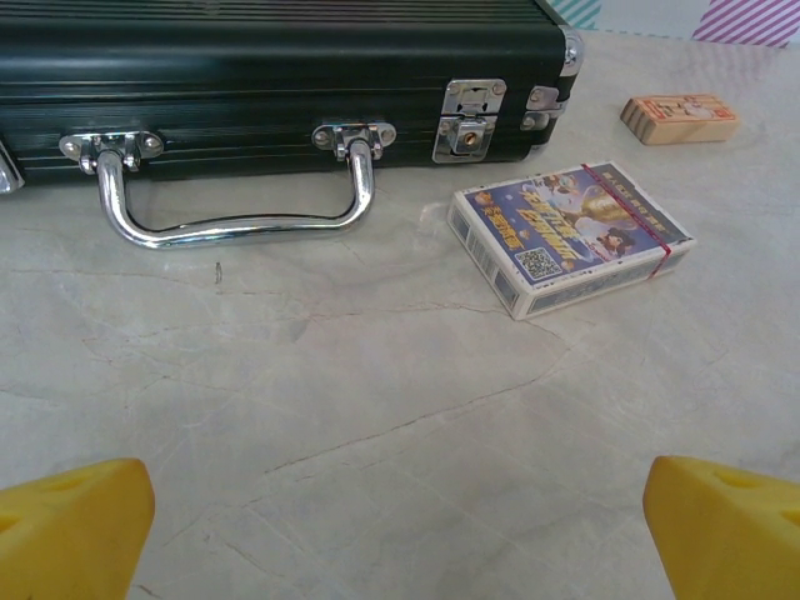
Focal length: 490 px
Input: The black case at (275, 63) gets reached by a sideways scan starting at the image centre if the scan goes which way, right or left?
Output: left
Input: Sliding the camera sideways to get the small wooden block at (679, 118) out of the shot quickest, which way should it move, left or right?
Output: left
